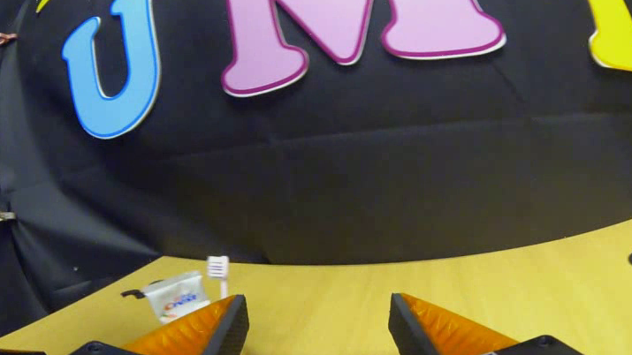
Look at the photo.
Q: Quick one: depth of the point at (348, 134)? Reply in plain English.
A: Roughly 34.3 centimeters.
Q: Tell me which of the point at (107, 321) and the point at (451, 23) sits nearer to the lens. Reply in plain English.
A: The point at (451, 23).
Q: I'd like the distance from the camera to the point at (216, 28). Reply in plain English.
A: It's about 31.6 centimeters away.
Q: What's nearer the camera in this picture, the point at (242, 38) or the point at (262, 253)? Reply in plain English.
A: The point at (242, 38) is closer to the camera.
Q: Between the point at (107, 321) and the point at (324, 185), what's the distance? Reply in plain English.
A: Straight line: 42.9 centimeters.
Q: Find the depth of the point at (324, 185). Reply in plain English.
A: Around 38.3 centimeters.
